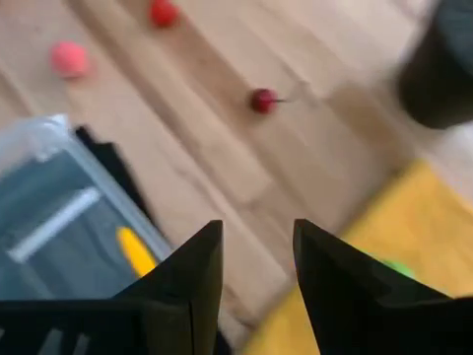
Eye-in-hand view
**Question:** How far are the pincers' tips from the yellow cloth near 419,228?
[1] 220 millimetres
[2] 109 millimetres
**Answer:** 1

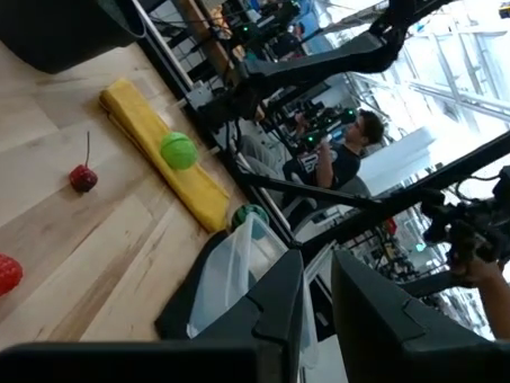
**Question:** How far are the pincers' tips from the green ball near 178,151?
[1] 1706 millimetres
[2] 426 millimetres
[3] 213 millimetres
[4] 852 millimetres
**Answer:** 2

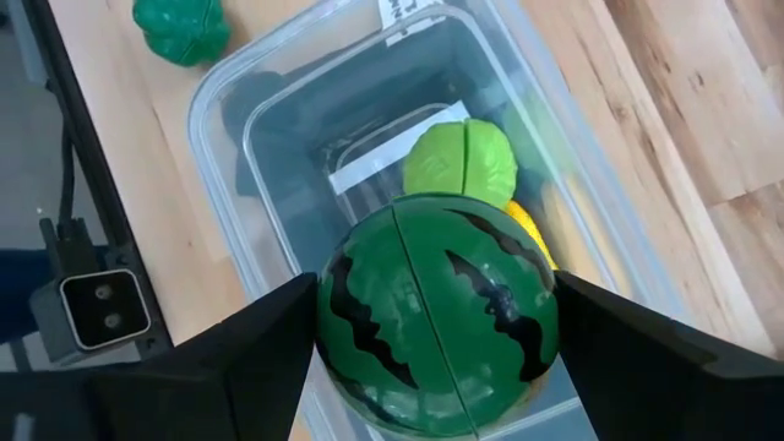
**Question:** How far are the pincers' tips from the toy watermelon near 436,342?
[1] 48 millimetres
[2] 32 millimetres
[3] 21 millimetres
**Answer:** 2

